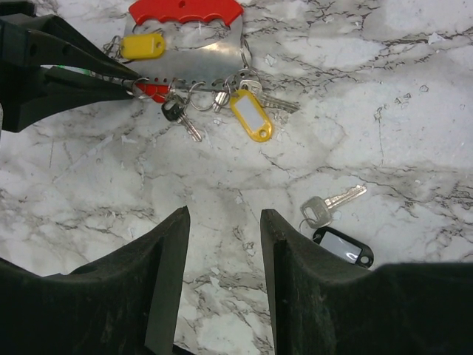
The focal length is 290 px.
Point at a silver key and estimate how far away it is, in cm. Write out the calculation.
Pixel: (267, 100)
Opposite edges: (240, 82), (293, 112)
Size in pixels = √((293 - 240)² + (112 - 82)²) = 61 px
Real size ≈ 5.4 cm
Depth = focal length × real size / size in pixels = 290 × 5.4 / 61 = 25.7 cm
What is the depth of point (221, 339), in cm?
26.1
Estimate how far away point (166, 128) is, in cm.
27.6
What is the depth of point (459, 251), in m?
0.208
